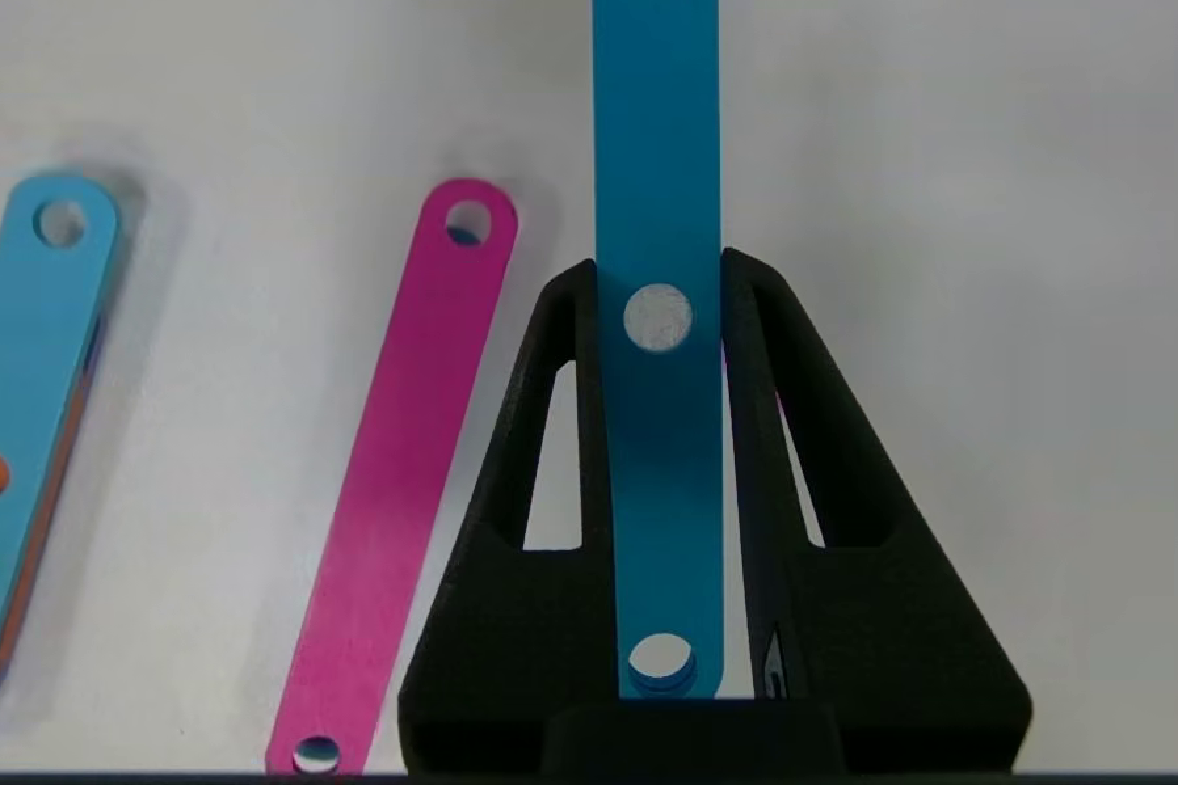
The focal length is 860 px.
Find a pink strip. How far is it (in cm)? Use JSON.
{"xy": [455, 271], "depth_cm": 17.0}
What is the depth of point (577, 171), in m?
0.19
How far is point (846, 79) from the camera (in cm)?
19.7
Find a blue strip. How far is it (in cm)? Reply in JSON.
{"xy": [41, 291], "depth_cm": 16.0}
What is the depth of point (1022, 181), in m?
0.20
